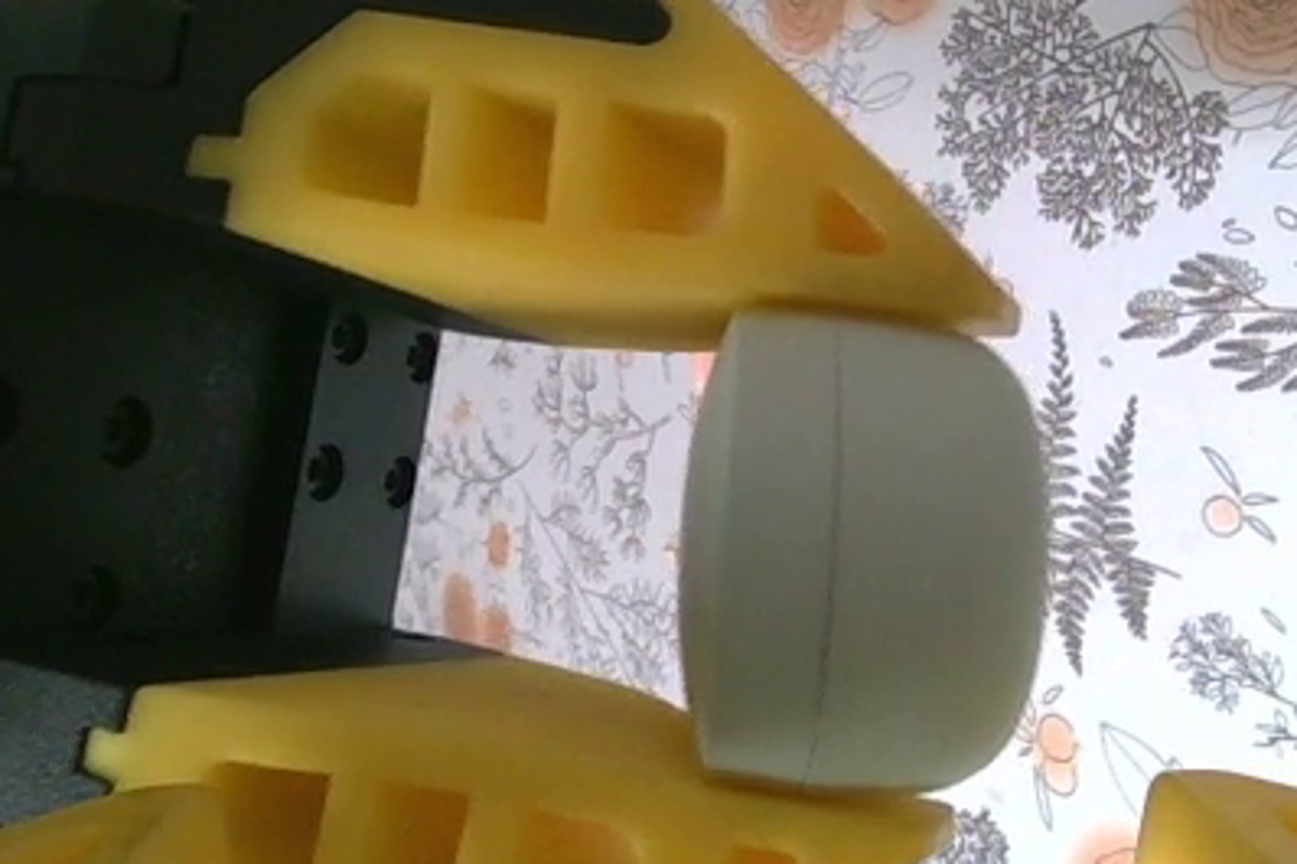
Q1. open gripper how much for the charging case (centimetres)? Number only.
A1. 2.6

